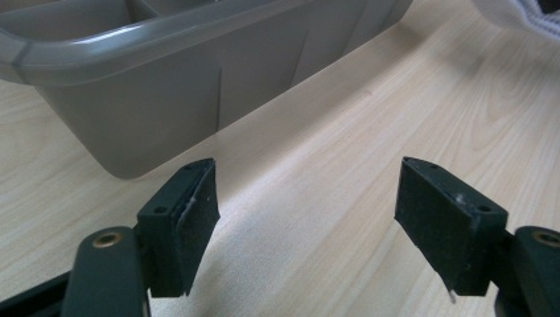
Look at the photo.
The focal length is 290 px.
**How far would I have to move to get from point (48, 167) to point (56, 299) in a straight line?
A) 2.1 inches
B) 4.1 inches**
B)

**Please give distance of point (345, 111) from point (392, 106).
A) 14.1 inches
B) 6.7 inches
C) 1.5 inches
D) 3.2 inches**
C)

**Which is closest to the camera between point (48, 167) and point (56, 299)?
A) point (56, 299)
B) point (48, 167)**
A)

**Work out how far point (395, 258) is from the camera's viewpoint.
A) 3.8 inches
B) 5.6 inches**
B)

